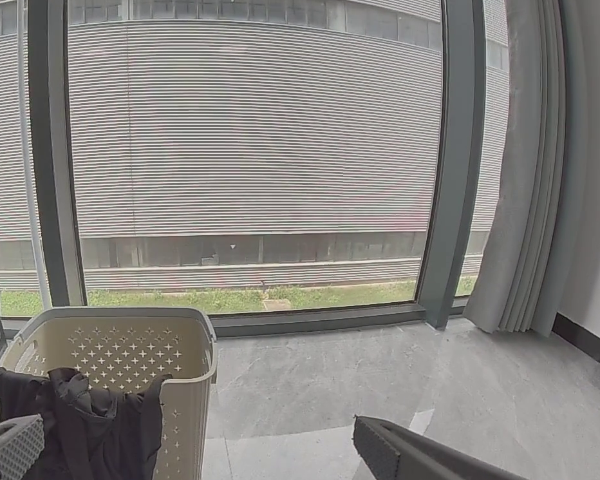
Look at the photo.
Input: distance camera the basket @ (131, 364)
Output: 663 millimetres.
Input: Estimate depth: point (11, 392).
Output: 348 millimetres.
Input: Point (75, 87) and point (459, 271): which is further from the camera?
Output: Point (459, 271).
